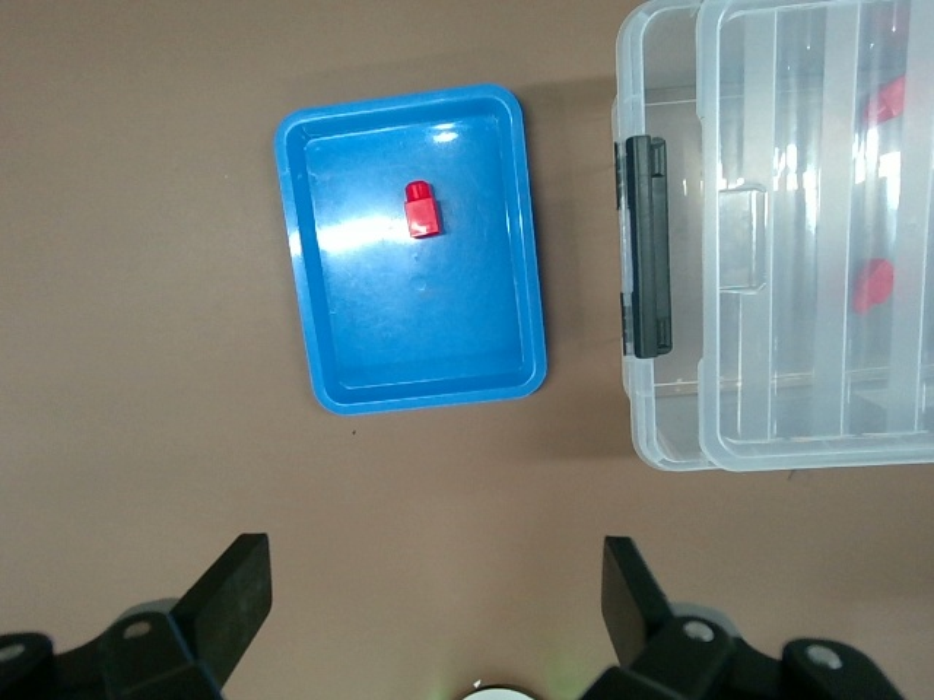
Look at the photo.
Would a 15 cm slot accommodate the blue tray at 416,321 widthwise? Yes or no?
no
